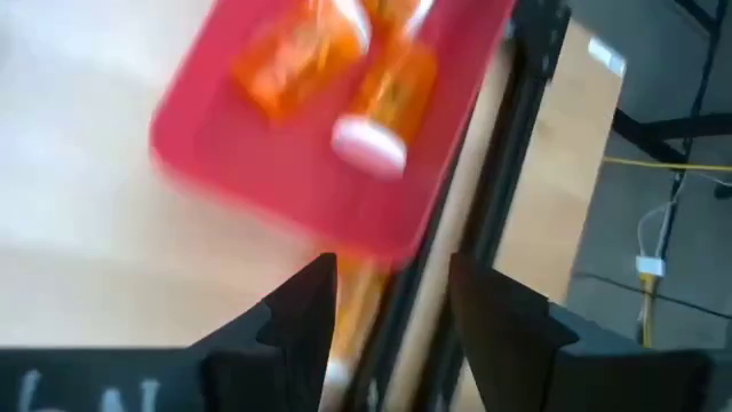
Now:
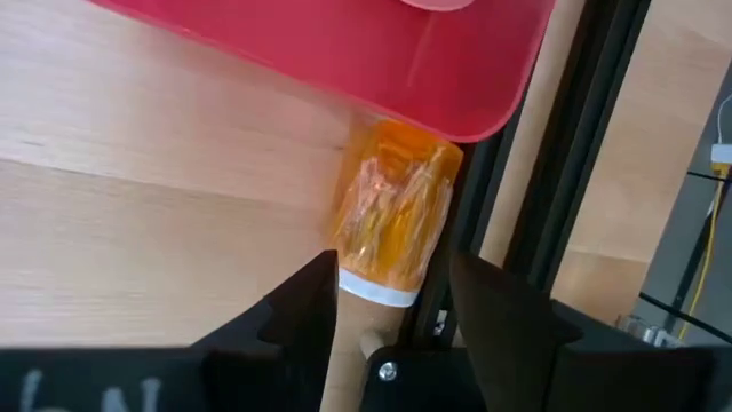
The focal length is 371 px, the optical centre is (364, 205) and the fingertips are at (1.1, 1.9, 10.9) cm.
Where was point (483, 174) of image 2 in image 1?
[404, 290]
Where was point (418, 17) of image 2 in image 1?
[364, 179]
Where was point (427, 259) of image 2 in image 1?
[361, 348]
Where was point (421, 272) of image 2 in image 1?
[357, 358]
